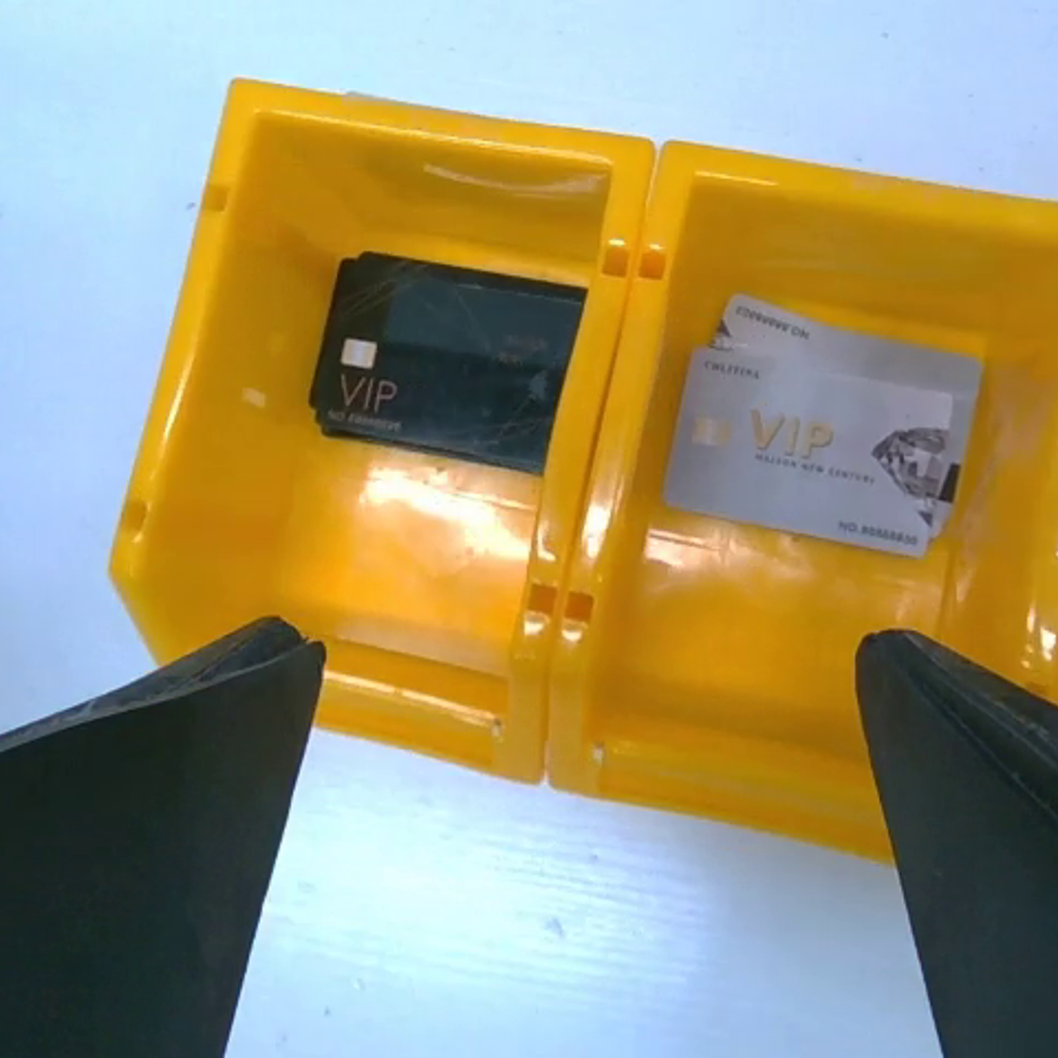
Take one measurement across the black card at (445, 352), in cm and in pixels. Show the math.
Physical size ≈ 6.0 cm
Edge pixels: (427, 452), (460, 270)
Size in the image = √((460 - 427)² + (452 - 270)²) = 185 px
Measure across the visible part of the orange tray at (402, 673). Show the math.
Physical size ≈ 18.1 cm
Edge pixels: (803, 840), (906, 180)
Size in the image = √((906 - 803)² + (840 - 180)²) = 668 px
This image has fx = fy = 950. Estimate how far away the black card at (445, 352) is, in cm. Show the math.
Distance from the camera = focal length × physical size / size in the image = 950 × 6.0 / 185 = 30.8 cm
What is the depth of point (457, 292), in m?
0.309
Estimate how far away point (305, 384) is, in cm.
31.3
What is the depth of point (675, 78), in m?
0.329
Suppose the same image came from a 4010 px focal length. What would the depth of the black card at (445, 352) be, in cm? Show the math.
Distance from the camera = focal length × physical size / size in the image = 4010 × 6.0 / 185 = 130.1 cm
